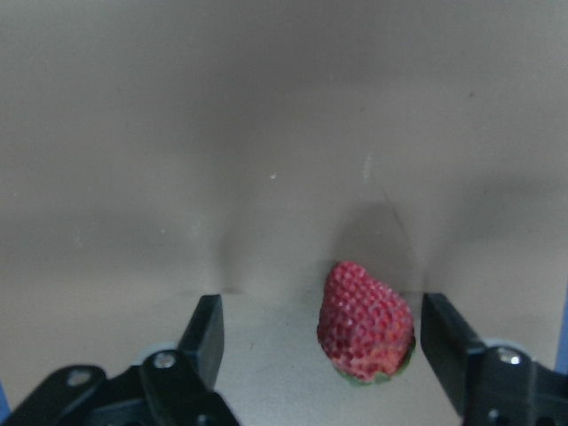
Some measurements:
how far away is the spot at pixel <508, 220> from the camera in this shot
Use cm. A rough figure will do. 14 cm.
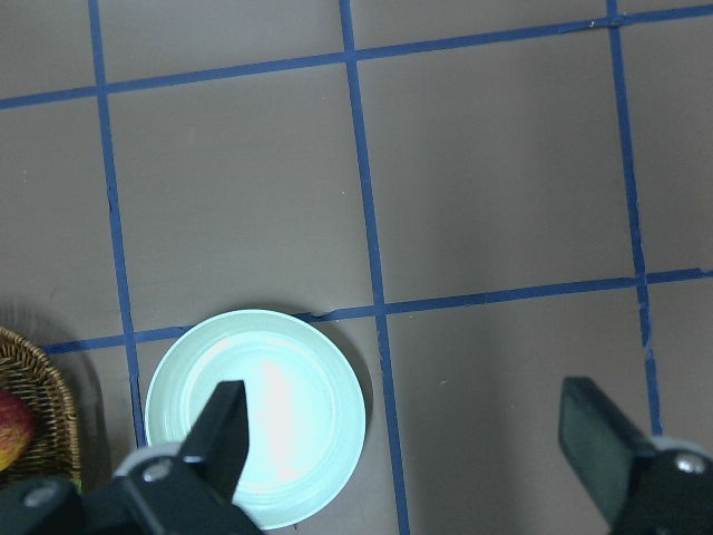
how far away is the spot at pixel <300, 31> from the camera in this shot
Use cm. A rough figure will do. 49 cm.
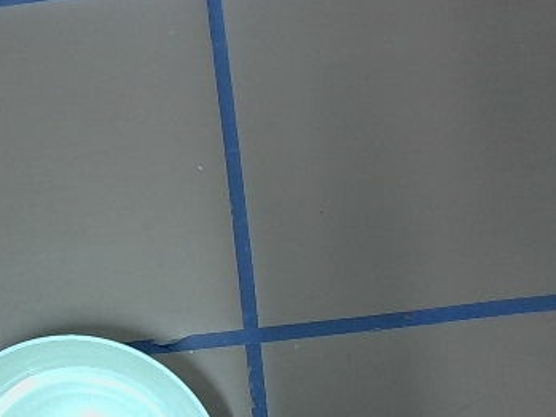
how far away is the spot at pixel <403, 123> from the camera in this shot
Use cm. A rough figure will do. 49 cm.
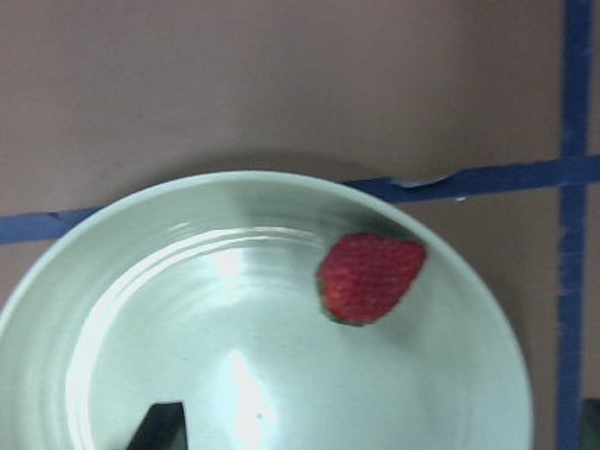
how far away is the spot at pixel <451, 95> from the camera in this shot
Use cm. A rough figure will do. 22 cm.
